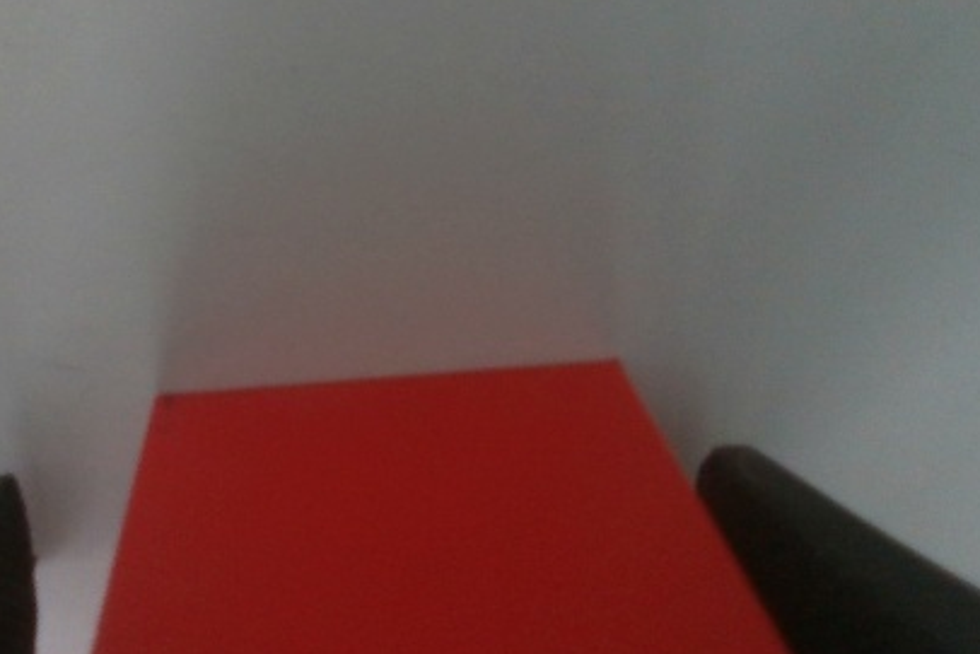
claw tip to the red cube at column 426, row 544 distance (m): 0.03
